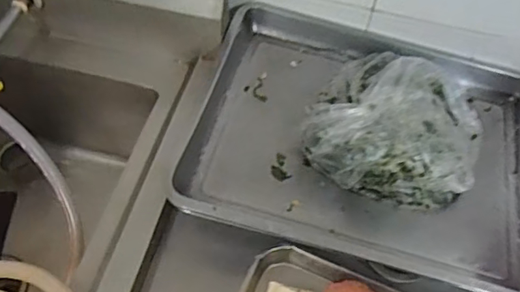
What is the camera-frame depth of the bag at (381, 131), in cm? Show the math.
Edges: (301, 131), (482, 131)
Physical size across the view ≈ 24.1 cm
Size in pixels = 482 − 301 = 181 px
Focal length ≈ 520 px
Depth = focal length × physical size ÷ size in pixels = 520 × 24.1 ÷ 181 = 69.2 cm
